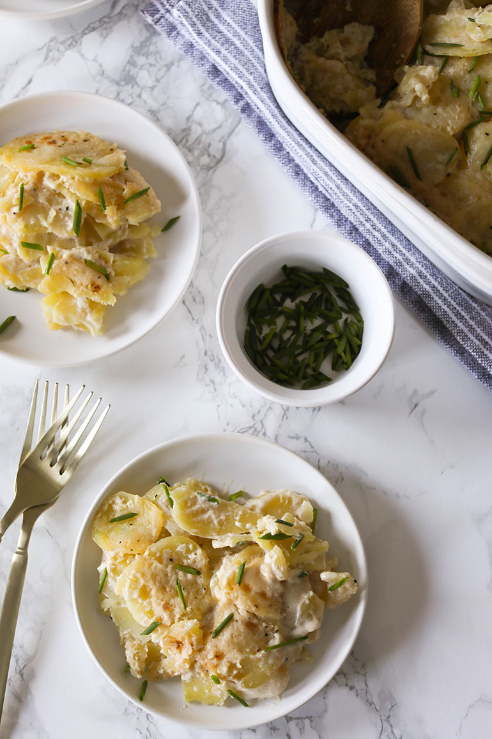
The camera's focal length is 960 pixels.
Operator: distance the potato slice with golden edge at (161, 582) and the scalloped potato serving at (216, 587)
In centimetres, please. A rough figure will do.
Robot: Around 3 cm
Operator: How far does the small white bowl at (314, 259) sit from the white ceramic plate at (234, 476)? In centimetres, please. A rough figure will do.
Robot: Around 13 cm
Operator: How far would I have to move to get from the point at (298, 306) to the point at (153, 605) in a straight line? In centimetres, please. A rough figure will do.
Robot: Around 18 cm
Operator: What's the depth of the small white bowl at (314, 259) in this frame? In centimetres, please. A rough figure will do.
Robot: Around 53 cm
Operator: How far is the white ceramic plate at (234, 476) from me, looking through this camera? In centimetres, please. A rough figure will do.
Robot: Around 54 cm
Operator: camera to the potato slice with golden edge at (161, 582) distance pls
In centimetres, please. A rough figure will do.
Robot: Around 51 cm
